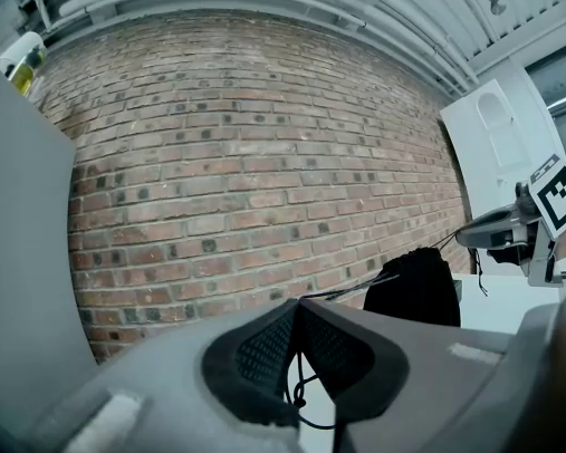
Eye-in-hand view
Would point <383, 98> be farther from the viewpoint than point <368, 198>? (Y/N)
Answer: Y
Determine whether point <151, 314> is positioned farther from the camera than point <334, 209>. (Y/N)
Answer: N
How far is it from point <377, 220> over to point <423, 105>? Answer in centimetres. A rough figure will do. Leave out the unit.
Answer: 123
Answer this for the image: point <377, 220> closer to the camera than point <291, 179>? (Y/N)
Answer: N
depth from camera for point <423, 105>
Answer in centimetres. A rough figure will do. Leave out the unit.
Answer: 90
